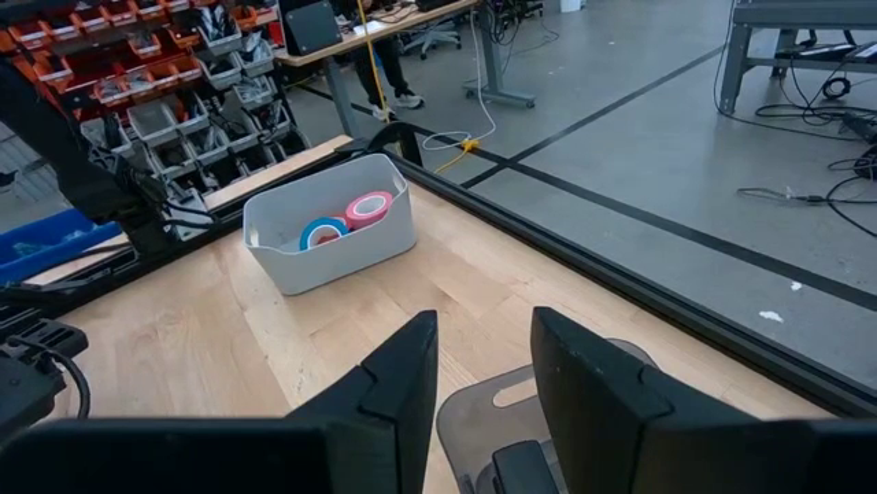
Question: Before I pick it up, is the white bin located at x=330, y=247 wider than 100 millimeters? Answer yes or no.
Answer: Yes.

Question: From the camera's point of view, which is nearer: the dark grey bin located at x=473, y=417 or the wooden table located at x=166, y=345?
Answer: The dark grey bin sits closer.

Question: What's the length of the vector from the dark grey bin located at x=473, y=417 to the white bin located at x=330, y=247?
Answer: They're about 284 millimeters apart.

